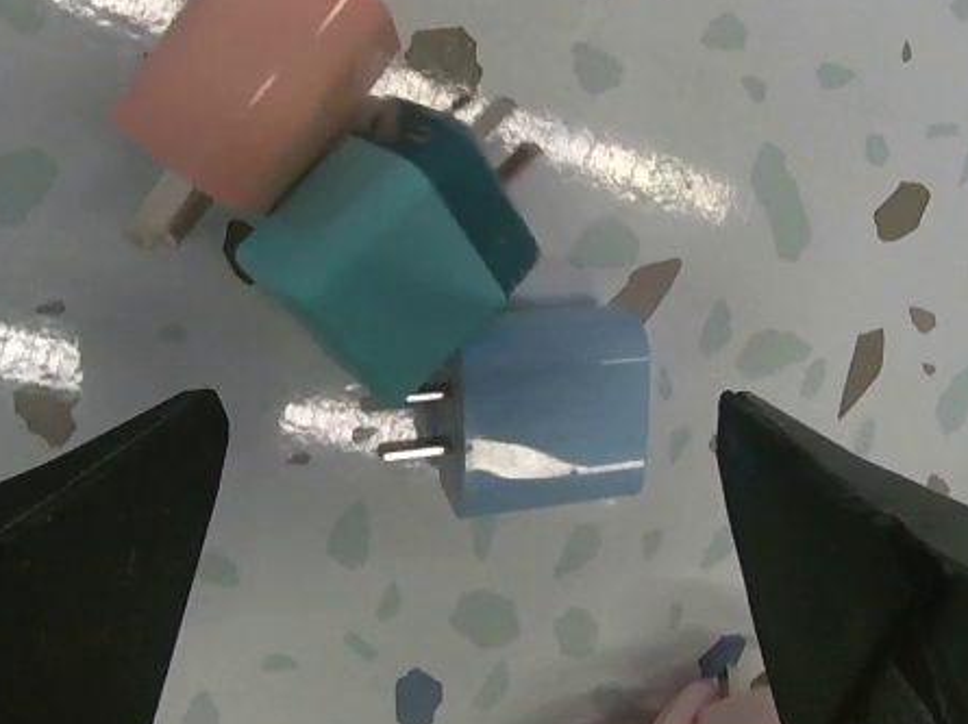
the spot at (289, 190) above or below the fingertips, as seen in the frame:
above
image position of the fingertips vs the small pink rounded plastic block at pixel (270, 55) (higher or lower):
lower
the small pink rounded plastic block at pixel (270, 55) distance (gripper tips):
67 millimetres
